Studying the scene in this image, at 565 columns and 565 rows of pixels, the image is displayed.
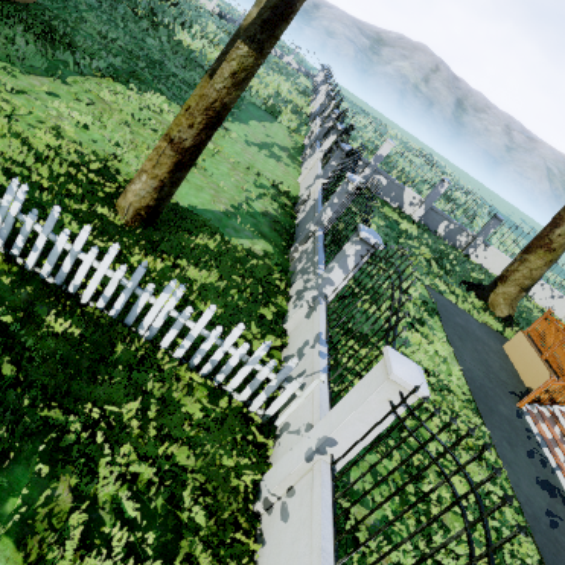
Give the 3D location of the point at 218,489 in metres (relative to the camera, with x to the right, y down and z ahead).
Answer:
(-0.74, 2.23, 5.58)

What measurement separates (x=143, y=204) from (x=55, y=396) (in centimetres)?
367

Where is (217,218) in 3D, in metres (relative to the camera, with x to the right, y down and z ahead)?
(-1.49, -1.45, 10.61)

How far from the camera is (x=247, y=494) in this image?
5.79m

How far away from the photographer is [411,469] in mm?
8417

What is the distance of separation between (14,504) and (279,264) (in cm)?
756

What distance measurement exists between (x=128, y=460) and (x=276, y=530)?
66.4 inches

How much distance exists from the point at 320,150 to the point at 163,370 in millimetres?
12194

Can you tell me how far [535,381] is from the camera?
1518cm

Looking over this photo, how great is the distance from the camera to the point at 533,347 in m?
15.9

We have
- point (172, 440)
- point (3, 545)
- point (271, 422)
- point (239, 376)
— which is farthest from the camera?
point (271, 422)

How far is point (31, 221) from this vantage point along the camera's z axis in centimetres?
562

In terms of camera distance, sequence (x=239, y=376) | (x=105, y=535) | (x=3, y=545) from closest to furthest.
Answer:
(x=3, y=545) < (x=105, y=535) < (x=239, y=376)

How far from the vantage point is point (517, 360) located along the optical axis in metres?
16.2

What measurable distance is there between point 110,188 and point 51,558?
20.3ft

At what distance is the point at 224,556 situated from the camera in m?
5.15

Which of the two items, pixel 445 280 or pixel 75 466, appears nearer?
pixel 75 466

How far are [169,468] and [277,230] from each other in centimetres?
779

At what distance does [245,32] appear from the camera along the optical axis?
6.67 meters

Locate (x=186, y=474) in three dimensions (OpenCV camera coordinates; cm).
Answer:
(-111, 212, 566)

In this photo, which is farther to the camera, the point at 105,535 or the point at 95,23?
the point at 95,23

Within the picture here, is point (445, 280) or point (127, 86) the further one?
point (445, 280)

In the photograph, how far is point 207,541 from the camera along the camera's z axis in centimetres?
512
